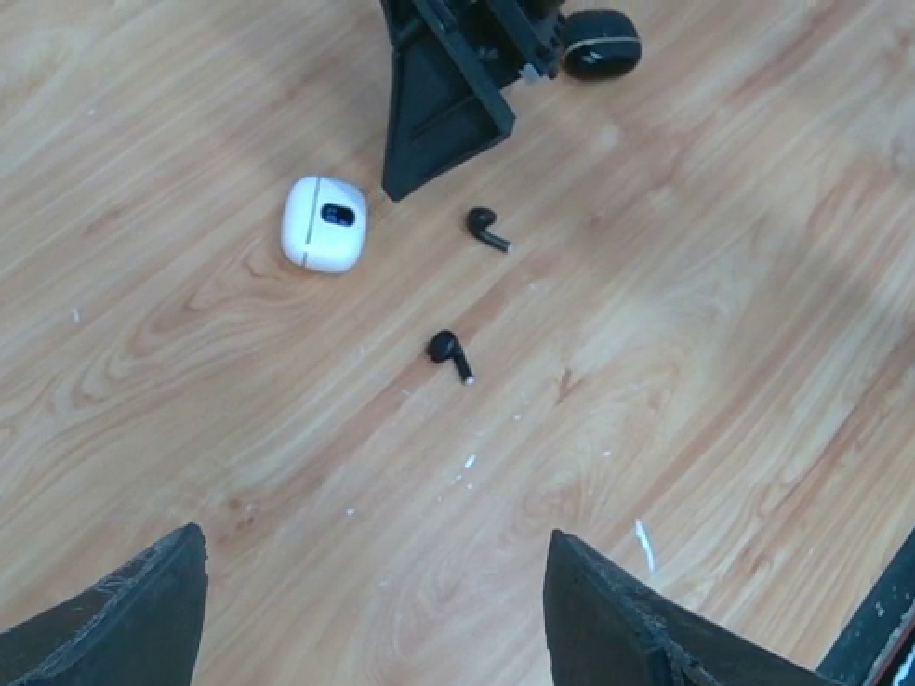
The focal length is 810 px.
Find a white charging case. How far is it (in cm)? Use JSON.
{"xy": [324, 209], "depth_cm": 43.3}
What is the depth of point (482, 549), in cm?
41.9
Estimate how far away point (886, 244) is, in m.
0.524
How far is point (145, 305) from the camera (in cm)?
42.5
